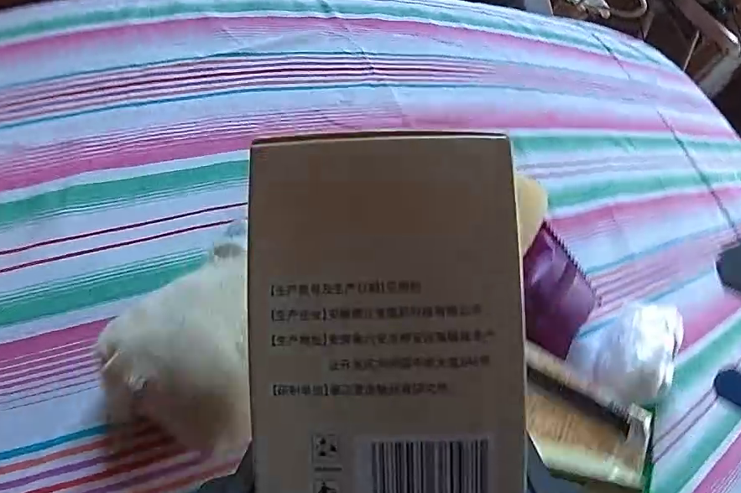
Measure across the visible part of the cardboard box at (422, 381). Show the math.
Real size: about 4.9 cm
Edges: (251, 385), (522, 379)
Size in the image = sqrt((522 - 251)^2 + (385 - 379)^2) = 271 px
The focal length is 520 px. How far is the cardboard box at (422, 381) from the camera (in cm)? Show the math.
Distance from the camera = focal length * real size / size in the image = 520 * 4.9 / 271 = 9.4 cm
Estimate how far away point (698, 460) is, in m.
0.25
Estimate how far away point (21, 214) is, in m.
0.17
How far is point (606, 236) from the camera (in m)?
0.31
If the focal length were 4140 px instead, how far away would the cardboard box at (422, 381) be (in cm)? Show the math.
Distance from the camera = focal length * real size / size in the image = 4140 * 4.9 / 271 = 74.9 cm
